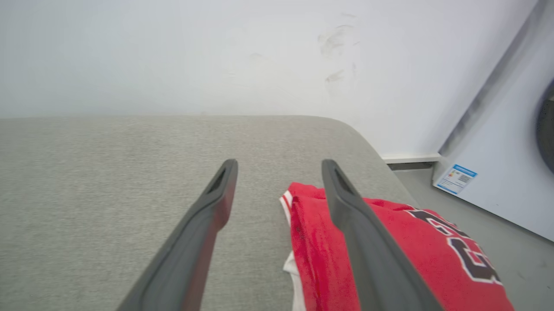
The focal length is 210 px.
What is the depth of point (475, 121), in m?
0.694
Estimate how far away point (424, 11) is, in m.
0.496
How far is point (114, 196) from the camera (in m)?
0.224
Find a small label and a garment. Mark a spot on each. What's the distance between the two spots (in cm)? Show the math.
Small label: at (457, 179), depth ≈ 72.5 cm
Garment: at (411, 241), depth ≈ 19.1 cm
Difference across the image ≈ 51.6 cm
Depth difference = 72.5 - 19.1 = 53.4 cm
Straight-line distance = √(difference across the image² + depth difference²) = √(51.6² + 53.4²) = 74.3 cm
